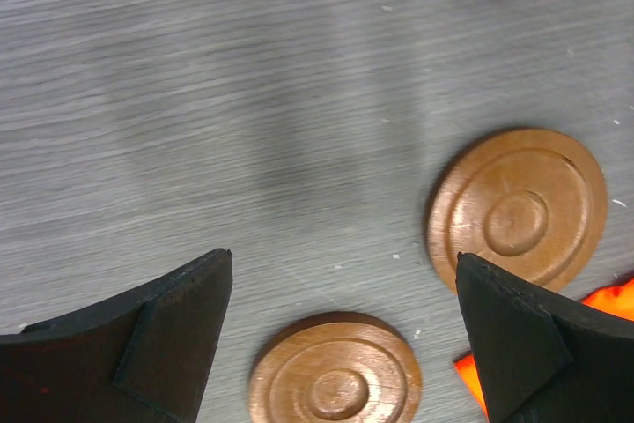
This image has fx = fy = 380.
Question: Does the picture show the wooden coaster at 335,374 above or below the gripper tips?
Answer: below

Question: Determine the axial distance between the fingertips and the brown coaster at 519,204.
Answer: approx. 6.2 cm

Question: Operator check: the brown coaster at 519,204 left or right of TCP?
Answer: right

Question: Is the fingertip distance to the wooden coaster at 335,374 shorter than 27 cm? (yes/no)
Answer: yes

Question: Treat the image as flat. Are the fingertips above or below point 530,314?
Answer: above

